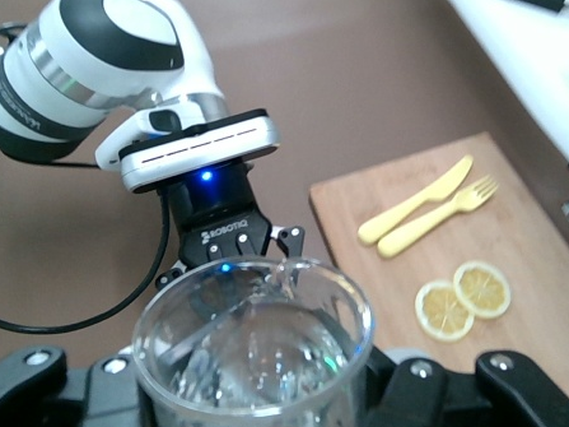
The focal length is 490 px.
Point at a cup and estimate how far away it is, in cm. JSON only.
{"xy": [252, 347], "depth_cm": 13.4}
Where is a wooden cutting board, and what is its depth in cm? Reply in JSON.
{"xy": [560, 321], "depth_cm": 47.9}
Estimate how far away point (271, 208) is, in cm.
58.0
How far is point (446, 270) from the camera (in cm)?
51.1
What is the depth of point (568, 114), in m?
0.661
